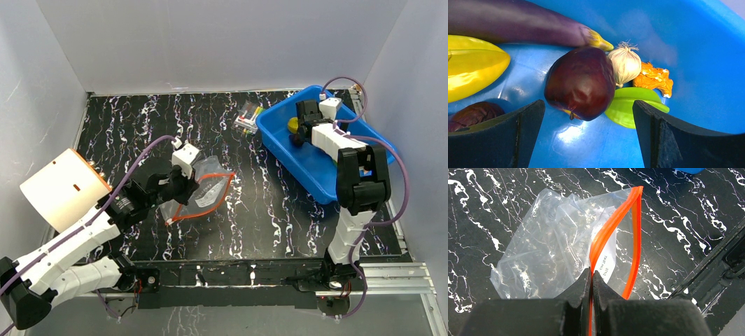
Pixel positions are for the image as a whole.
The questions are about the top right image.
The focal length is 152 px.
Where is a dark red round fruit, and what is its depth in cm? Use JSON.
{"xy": [581, 82], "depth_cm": 13.8}
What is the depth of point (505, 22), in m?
0.140
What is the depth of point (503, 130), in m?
0.082
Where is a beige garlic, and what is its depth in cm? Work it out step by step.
Location: (626, 64)
Edges: (620, 42), (631, 79)
Size in pixels = sqrt((631 - 620)^2 + (79 - 42)^2) = 39 px
Physical size: about 5.2 cm
Depth = focal length * physical size / size in pixels = 152 * 5.2 / 39 = 20.3 cm
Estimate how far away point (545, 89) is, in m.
0.154
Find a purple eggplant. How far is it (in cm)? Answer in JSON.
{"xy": [518, 21], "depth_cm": 14.5}
